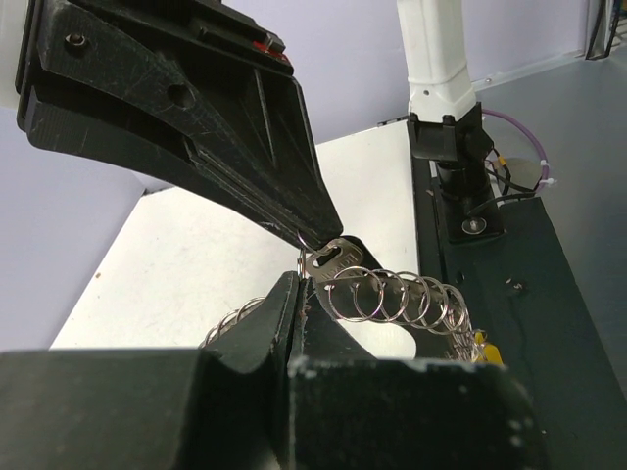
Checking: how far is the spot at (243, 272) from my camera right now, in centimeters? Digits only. 64.9
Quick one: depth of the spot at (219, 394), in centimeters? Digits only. 4.2
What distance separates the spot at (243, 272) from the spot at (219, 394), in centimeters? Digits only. 61.8
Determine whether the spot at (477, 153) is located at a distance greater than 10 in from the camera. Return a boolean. true
